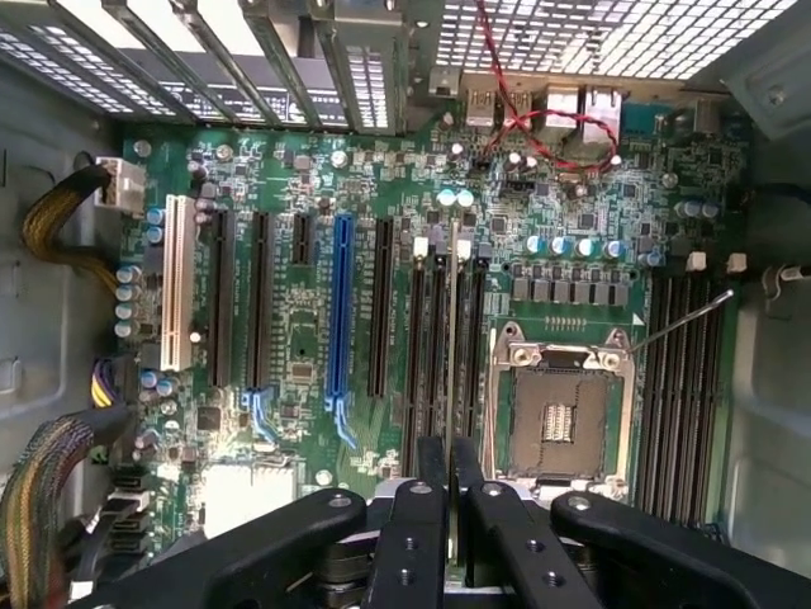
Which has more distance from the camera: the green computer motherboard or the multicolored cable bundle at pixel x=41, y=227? the green computer motherboard
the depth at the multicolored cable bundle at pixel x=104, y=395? around 218 mm
